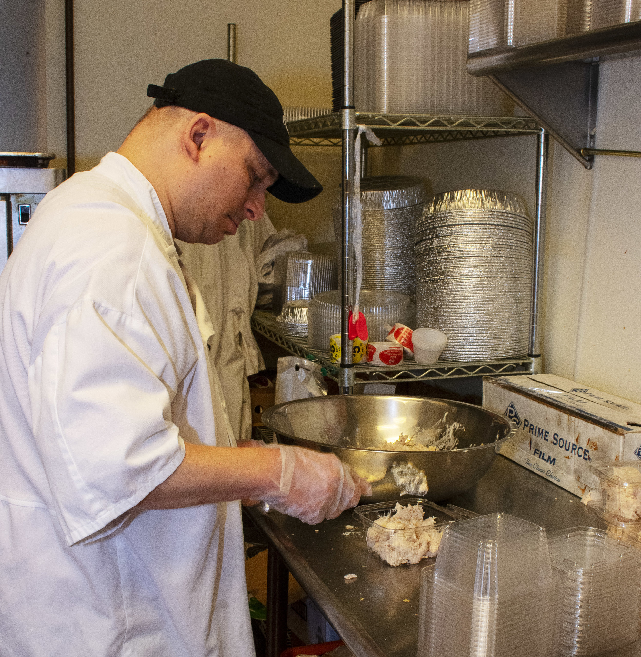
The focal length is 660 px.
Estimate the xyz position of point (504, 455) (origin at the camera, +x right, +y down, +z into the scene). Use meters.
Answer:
(0.45, 0.31, 1.63)

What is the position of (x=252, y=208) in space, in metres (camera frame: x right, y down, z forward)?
(-0.12, -0.21, 1.14)

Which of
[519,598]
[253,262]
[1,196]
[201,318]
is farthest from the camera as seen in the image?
[253,262]

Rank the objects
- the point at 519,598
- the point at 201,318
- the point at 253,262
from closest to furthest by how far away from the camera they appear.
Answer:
the point at 519,598
the point at 201,318
the point at 253,262

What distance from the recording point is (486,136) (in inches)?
79.7

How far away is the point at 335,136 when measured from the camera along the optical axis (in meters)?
2.29

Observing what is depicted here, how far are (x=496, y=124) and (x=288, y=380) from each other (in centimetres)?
94

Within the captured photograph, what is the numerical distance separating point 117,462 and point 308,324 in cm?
131

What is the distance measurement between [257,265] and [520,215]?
1.14m

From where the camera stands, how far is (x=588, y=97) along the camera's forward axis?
1.56m

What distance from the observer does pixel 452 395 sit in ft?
6.94

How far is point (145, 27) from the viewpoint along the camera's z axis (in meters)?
2.74

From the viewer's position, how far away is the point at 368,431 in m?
1.52

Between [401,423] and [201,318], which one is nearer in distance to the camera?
[201,318]

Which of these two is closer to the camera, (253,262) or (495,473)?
(495,473)

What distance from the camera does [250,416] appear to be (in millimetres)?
2449

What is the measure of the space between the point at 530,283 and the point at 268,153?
96 centimetres

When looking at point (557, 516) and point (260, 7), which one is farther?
point (260, 7)

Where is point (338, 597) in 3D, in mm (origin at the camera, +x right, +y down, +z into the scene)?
(28, 414, 1021)

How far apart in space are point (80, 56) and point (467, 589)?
263 centimetres

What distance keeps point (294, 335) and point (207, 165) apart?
3.85ft

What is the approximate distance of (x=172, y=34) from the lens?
2.78m

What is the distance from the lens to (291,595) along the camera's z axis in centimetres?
169
